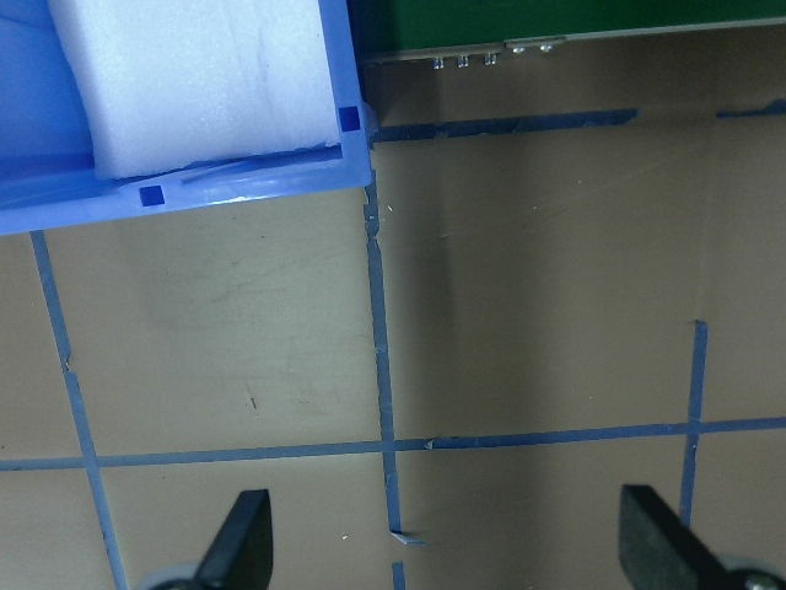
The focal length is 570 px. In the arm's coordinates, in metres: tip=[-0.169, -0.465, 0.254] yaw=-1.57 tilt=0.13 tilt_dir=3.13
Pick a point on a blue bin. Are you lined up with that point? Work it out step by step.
Blue bin: at (31, 80)
Going straight down, the gripper lands at: (415, 289)
Offset right in the image ≈ -0.217 m
Offset up in the image ≈ 0.142 m
Image right, in the arm's axes = (cos(yaw), sin(yaw)) = (cos(-1.57), sin(-1.57)) = (0.001, -1.000)
Image up, in the arm's axes = (-sin(yaw), cos(yaw)) = (1.000, 0.001)
Move = offset right × image right + offset up × image up = -0.217 × (0.001, -1.000) + 0.142 × (1.000, 0.001) = (0.142, 0.217) m
New position = tip + move = (-0.169, -0.465) + (0.142, 0.217) = (-0.027, -0.248) m
Length of the move = √(0.142² + 0.217²) = 0.259 m
Lined up (within 0.02 m)? 0.259 ≥ 0.02, so no
